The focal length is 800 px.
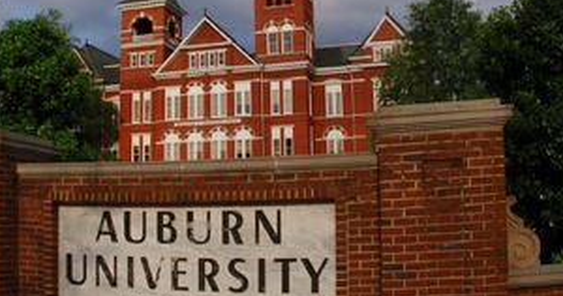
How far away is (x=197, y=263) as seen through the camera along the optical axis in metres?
6.99

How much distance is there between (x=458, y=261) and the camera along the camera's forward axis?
6214 mm

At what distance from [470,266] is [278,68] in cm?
5291

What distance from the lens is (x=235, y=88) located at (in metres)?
58.8

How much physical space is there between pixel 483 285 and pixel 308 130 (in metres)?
52.0

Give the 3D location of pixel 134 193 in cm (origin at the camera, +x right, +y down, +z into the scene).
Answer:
(-134, 42, 717)

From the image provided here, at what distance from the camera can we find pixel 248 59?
192ft

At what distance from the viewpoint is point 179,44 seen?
63523 mm

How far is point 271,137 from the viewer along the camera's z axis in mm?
58367

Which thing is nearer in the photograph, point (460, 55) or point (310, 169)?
point (310, 169)

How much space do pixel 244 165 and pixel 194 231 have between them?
31.0 inches

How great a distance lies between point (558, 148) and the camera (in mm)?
8642

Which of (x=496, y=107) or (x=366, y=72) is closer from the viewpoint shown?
(x=496, y=107)

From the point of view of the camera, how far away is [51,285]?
7538 mm

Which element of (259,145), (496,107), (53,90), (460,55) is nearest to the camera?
(496,107)

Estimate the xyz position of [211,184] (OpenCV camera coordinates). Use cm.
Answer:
(-61, 32, 691)

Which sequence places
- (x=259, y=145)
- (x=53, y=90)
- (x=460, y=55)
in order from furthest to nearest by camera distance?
(x=259, y=145) → (x=460, y=55) → (x=53, y=90)

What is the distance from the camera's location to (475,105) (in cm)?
617

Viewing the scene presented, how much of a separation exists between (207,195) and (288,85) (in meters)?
51.8

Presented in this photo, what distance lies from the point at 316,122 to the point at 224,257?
52319 millimetres

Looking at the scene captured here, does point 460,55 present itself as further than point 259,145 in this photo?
No

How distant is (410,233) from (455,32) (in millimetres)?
34846

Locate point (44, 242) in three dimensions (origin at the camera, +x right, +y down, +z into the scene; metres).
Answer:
(-2.29, 0.91, 7.56)
